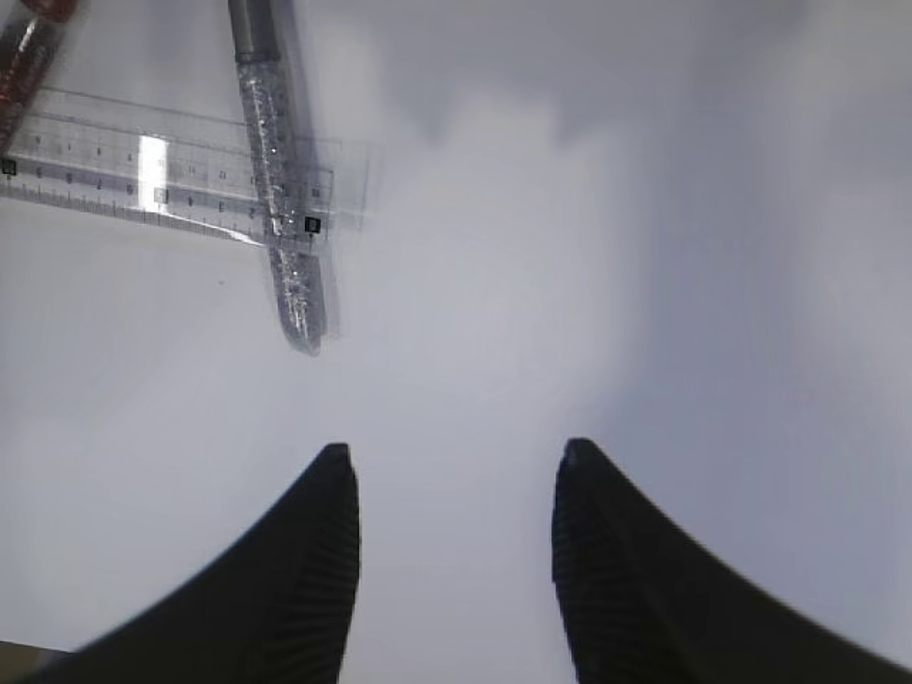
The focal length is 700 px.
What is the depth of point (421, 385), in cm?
26.0
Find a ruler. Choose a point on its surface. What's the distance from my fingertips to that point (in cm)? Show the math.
Where the fingertips would meet: at (452, 462), depth ≈ 12.1 cm
Ruler: at (157, 167), depth ≈ 23.5 cm
Ahead = object depth − fingertip depth = 23.5 − 12.1 = 11.4 cm
Right of the fingertips ≈ -9.9 cm
Down from the fingertips ≈ -7.5 cm
Straight-line distance = √(ahead² + right² + down²) = √(11.4² + (-9.9)² + (-7.5)²) = 16.9 cm
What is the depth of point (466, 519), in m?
0.279
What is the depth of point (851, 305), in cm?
23.6
